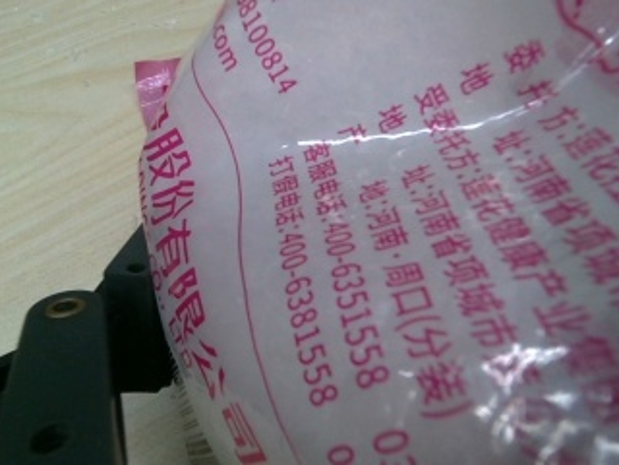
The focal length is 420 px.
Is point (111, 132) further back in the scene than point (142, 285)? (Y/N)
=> Y
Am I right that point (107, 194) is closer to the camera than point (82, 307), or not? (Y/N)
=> N
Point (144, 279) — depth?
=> 8cm
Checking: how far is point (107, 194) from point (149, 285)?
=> 6cm
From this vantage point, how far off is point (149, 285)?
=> 8cm
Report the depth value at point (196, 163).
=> 8cm
